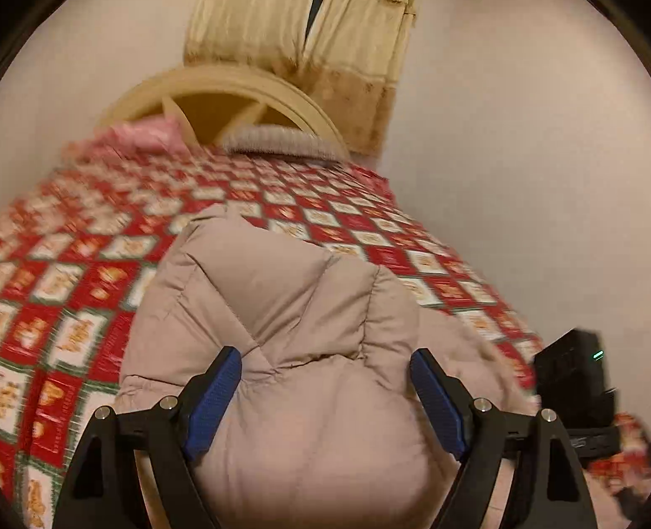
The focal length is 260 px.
Which has the larger distance to the camera, the round cream headboard at (222, 85) or the pale wall at (532, 181)?
A) the pale wall B) the round cream headboard
-> B
What margin of depth does the striped pillow at (281, 140) have over the pink pillow at (143, 136)?
A) 12.3 inches B) 7.0 inches
-> A
What's the range from the camera to the surface at (471, 197)?
A) 53.3 inches B) 87.2 inches C) 32.6 inches D) 142.6 inches
-> A
Which would the camera see as farther away: the surface at (362, 103) or the surface at (180, 119)?
A) the surface at (180, 119) B) the surface at (362, 103)
-> B
What is the distance between the striped pillow at (281, 140) and the round cream headboard at (222, 85), measured point to point?
A) 42.9 inches B) 162.7 inches C) 83.5 inches D) 22.0 inches
-> D
How far is the pale wall at (532, 181) to the surface at (180, 119)?
A) 36.3 inches B) 17.2 inches C) 76.5 inches D) 161.0 inches
-> C
